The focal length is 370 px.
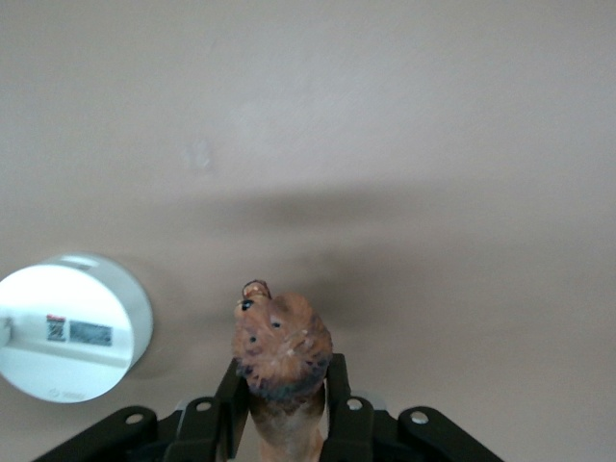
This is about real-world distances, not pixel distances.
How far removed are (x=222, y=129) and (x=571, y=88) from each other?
27.0 centimetres

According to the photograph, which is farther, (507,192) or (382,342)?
(382,342)

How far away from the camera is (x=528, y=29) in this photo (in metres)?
0.275

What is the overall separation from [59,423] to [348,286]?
302 millimetres

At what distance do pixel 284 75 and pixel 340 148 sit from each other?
0.069m

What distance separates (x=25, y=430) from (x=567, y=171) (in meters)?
0.533

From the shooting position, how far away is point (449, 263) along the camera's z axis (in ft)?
1.030

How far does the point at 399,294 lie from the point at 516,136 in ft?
0.514

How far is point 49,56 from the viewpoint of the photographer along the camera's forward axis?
27.9 centimetres

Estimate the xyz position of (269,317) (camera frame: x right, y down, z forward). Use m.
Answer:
(-0.014, 0.027, 0.123)

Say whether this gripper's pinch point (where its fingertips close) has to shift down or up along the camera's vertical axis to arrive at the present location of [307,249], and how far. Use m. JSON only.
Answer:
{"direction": "up", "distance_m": 0.050}

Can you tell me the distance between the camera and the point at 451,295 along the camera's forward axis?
0.320 meters

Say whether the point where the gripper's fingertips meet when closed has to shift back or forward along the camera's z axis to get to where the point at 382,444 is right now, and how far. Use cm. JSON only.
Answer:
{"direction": "back", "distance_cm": 5.9}

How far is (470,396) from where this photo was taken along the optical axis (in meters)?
0.341

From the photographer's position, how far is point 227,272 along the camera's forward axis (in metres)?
0.316

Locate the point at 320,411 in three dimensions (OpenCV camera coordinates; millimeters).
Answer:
(4, 69, 146)

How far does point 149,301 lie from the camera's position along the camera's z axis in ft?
1.058

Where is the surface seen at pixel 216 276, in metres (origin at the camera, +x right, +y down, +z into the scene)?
(-0.081, 0.035, 0.317)

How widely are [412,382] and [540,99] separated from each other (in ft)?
0.850

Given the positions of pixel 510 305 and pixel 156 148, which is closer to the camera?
pixel 156 148

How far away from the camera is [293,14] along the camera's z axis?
0.895 feet

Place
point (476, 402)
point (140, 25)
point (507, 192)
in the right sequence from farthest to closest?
point (476, 402) → point (507, 192) → point (140, 25)

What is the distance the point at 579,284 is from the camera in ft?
1.043

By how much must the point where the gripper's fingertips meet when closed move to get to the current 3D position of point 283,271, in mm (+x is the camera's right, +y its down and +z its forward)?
(-13, -31, 152)

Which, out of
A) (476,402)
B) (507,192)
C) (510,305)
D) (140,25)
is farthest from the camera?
(476,402)

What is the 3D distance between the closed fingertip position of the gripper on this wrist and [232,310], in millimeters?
170

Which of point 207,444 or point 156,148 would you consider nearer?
point 207,444
